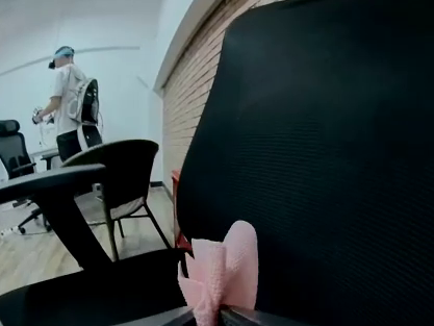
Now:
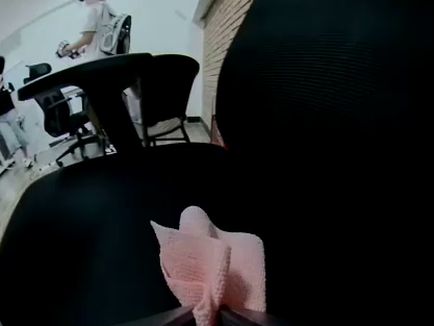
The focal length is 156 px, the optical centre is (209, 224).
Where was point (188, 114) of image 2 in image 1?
[151, 182]
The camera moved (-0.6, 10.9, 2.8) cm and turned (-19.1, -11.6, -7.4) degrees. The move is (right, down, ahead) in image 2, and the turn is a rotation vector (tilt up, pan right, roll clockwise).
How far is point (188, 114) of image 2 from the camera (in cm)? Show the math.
Same point in image 1: (151, 182)
Lens distortion: too large to triangulate
Depth ≈ 206.0 cm
